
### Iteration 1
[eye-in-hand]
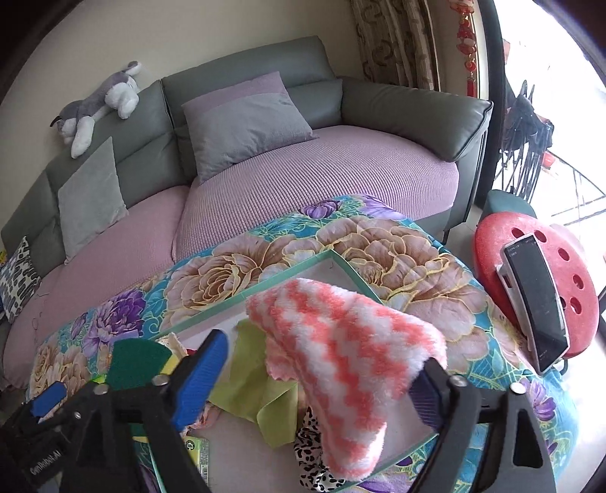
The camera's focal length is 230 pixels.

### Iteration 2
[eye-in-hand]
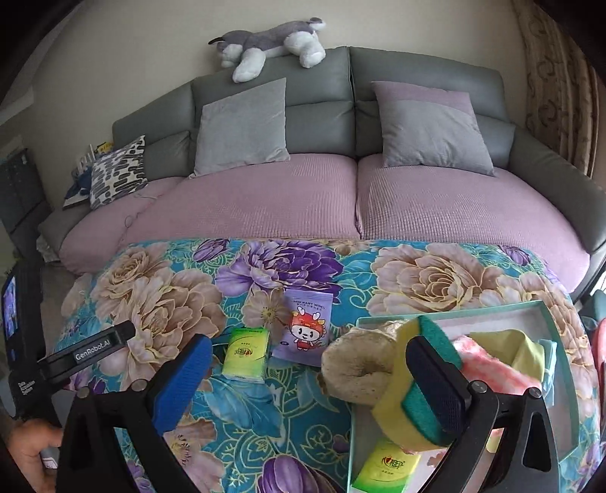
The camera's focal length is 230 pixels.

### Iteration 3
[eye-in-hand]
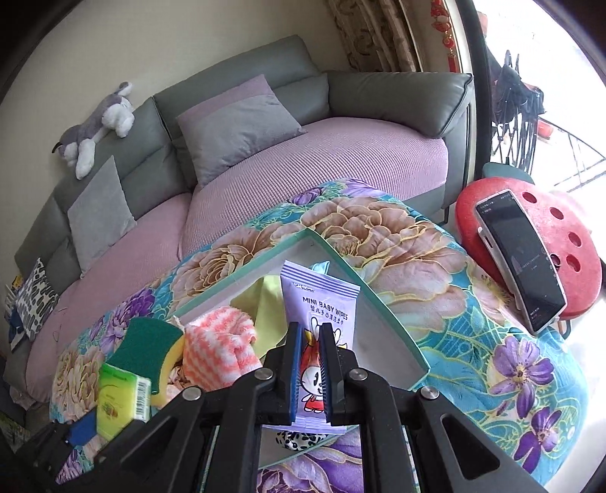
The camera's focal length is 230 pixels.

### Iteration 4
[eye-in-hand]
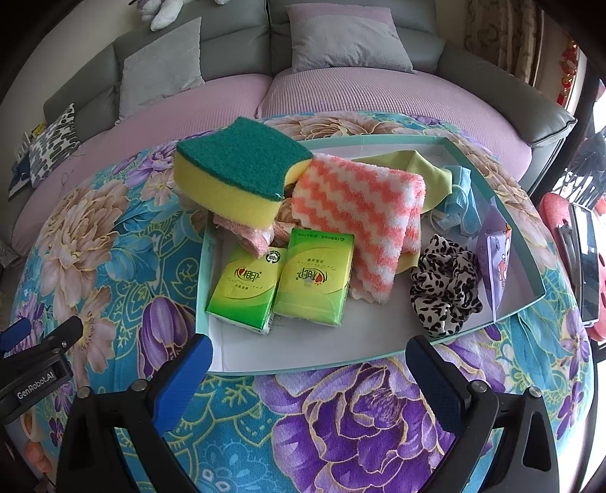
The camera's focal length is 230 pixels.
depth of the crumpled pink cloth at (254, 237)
0.145 m
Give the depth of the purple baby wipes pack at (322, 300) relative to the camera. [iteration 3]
0.147 m
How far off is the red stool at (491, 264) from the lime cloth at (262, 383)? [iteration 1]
0.334 m
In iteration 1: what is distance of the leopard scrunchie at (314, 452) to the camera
0.139 m
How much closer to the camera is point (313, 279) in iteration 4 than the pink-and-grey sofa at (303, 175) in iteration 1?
0.357 m
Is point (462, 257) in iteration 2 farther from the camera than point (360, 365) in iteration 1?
yes
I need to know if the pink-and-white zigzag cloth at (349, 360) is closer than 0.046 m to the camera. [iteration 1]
no
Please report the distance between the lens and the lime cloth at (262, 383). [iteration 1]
0.194 m
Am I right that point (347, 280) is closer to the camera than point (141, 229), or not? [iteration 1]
yes
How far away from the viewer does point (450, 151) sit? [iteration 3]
0.565 m
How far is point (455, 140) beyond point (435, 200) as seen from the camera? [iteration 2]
0.079 m
